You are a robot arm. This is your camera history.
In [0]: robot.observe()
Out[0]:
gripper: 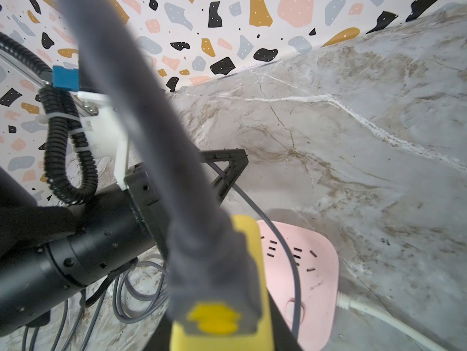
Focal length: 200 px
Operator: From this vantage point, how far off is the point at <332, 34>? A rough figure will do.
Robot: 371 mm
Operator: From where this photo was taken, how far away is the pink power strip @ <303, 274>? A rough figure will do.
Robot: 189 mm
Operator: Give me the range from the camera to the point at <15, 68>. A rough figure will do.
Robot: 505 mm
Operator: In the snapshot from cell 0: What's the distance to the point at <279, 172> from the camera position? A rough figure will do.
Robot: 281 mm
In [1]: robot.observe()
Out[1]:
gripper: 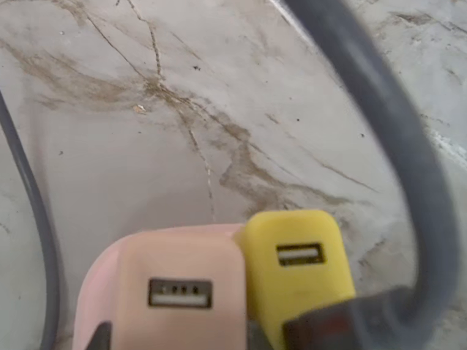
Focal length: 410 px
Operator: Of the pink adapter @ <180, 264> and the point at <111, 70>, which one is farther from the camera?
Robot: the point at <111, 70>
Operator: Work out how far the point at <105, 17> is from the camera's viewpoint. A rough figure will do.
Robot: 211 mm
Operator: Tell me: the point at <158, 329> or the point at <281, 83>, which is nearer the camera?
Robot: the point at <158, 329>
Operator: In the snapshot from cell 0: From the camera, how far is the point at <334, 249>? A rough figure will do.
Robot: 189 mm
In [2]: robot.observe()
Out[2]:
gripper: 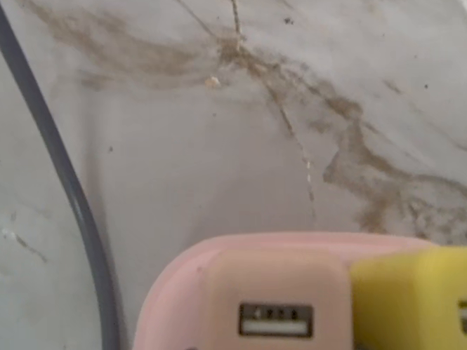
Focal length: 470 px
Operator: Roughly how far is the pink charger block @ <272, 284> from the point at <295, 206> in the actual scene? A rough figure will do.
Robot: 80 mm
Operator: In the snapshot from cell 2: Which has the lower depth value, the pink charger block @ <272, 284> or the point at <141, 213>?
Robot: the pink charger block @ <272, 284>
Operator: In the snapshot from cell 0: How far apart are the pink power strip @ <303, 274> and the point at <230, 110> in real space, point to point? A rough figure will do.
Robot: 292 mm
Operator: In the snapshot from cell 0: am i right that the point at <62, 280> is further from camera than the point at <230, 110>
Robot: no
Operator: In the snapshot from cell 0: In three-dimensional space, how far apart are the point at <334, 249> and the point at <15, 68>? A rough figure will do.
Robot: 837 mm
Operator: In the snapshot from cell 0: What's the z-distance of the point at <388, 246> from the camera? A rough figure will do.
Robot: 200 mm
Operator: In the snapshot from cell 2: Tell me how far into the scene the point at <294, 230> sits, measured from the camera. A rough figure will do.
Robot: 160 mm
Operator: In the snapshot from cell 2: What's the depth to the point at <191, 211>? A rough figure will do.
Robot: 163 mm
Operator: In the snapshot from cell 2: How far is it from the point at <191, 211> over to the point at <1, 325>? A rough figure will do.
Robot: 63 mm
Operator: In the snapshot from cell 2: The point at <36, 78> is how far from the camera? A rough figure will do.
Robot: 174 mm
